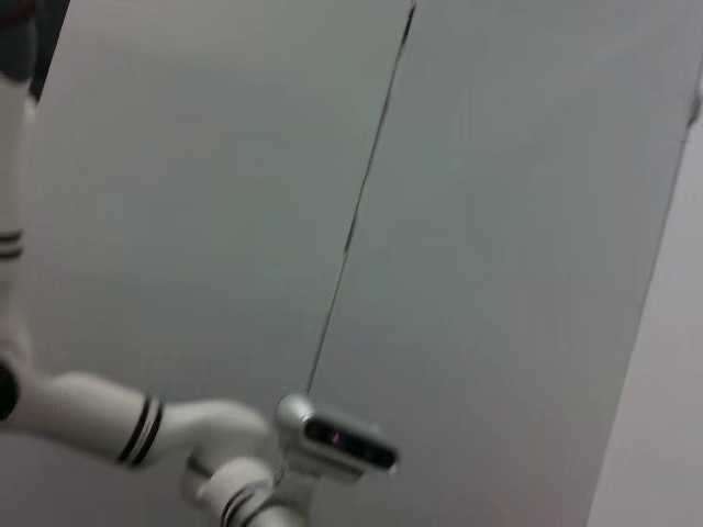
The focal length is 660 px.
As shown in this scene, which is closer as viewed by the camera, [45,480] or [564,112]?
[45,480]

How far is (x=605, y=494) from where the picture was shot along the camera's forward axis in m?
0.857

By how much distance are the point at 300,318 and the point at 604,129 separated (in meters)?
0.492

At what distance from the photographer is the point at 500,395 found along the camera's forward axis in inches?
34.08

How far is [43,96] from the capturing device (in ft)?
2.616

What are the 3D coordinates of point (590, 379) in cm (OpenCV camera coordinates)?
(30.8, 15.2, 89.0)

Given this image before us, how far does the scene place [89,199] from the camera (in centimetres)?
79.9

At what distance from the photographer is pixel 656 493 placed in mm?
778

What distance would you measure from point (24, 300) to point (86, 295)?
2.66 inches

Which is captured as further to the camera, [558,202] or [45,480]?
[558,202]

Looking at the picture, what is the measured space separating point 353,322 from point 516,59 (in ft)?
1.378

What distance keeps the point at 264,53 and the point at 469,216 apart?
338 mm

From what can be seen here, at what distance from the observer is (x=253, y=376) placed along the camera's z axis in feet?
2.669

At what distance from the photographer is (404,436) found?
0.839 meters

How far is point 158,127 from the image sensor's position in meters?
0.818

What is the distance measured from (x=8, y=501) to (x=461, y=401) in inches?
21.60

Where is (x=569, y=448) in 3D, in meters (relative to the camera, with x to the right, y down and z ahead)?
(0.275, 0.240, 0.876)

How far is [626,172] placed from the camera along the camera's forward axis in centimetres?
92.3

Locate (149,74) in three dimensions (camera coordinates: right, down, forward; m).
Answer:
(-0.255, -0.234, 0.821)

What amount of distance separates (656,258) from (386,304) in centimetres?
38.4
